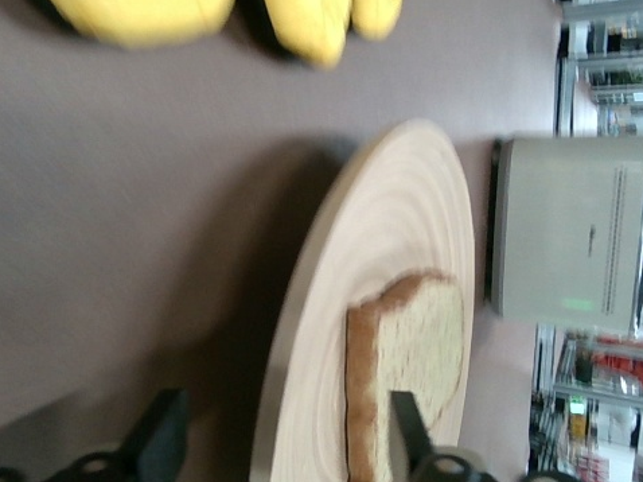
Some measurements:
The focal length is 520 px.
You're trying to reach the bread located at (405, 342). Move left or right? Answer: right
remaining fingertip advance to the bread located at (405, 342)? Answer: 106 millimetres
